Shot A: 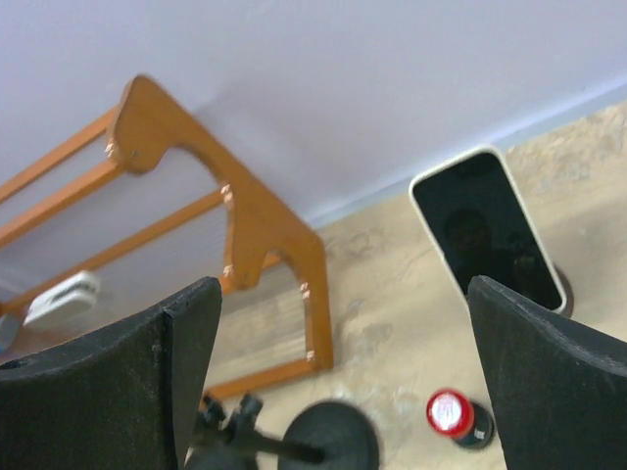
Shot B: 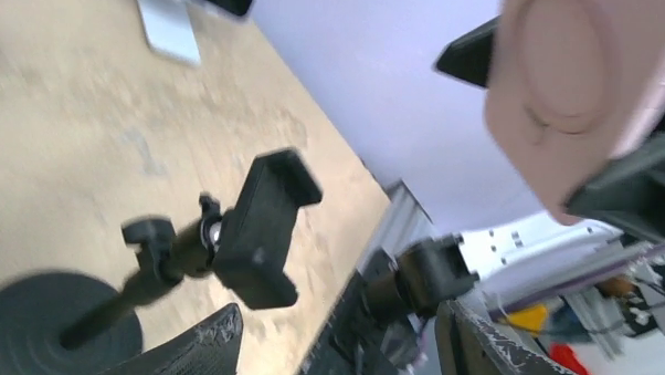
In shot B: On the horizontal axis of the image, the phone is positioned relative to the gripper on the right.
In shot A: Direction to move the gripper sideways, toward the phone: right.
